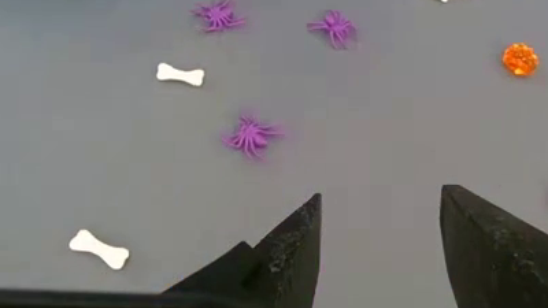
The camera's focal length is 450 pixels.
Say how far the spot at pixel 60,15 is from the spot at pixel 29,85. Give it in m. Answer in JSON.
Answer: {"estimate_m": 0.05}
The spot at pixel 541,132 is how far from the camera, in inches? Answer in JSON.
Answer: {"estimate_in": 11}
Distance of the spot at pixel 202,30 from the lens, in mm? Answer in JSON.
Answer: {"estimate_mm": 272}
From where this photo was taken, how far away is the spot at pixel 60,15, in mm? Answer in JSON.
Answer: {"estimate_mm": 266}
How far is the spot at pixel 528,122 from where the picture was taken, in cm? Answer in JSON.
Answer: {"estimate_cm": 27}
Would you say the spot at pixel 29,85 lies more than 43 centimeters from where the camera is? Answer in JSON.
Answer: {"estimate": false}
